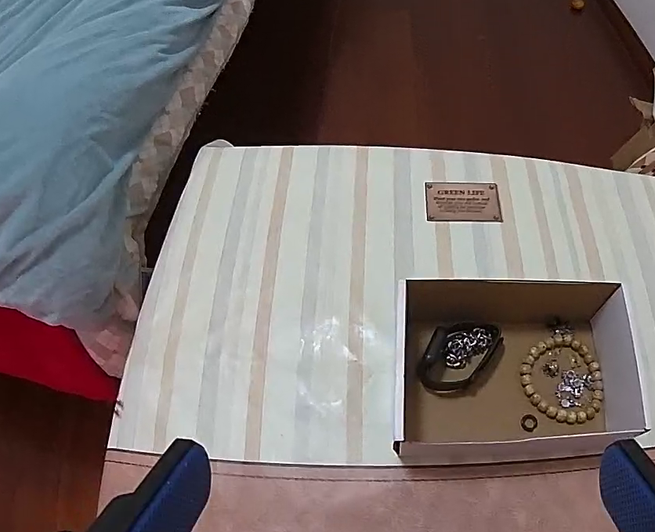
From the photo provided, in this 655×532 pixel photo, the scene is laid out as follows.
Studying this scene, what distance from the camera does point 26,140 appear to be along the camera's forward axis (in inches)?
15.80

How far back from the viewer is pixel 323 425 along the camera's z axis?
370 millimetres

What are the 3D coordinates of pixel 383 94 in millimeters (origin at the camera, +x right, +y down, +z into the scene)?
(140, -467, 1242)

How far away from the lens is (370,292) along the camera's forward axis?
1.394 ft

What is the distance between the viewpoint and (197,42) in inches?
24.72

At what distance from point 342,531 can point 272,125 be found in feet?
3.525

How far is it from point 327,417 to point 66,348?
0.373 metres

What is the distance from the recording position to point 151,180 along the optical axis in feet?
1.905

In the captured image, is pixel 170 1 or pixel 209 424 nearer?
pixel 209 424

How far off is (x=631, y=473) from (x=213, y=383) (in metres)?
0.363

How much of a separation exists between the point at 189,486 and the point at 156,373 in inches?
13.40

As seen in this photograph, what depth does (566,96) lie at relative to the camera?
1182 mm

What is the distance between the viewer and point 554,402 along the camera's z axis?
349 mm

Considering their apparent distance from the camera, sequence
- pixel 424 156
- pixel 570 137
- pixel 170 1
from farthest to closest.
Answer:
pixel 570 137 > pixel 170 1 > pixel 424 156

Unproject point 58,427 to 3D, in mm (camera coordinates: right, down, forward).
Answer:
(-583, 320, 863)

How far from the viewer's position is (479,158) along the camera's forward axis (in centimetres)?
49.0

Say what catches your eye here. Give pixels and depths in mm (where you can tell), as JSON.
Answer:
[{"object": "table", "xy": [274, 305], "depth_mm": 431}, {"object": "shallow white cardboard box", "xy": [628, 352], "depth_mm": 301}, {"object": "blue duvet", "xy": [8, 101]}, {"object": "wooden bead bracelet", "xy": [558, 385]}, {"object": "silver chain", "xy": [460, 356]}, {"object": "small dark ring", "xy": [526, 424]}]

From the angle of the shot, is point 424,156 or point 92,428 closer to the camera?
point 424,156
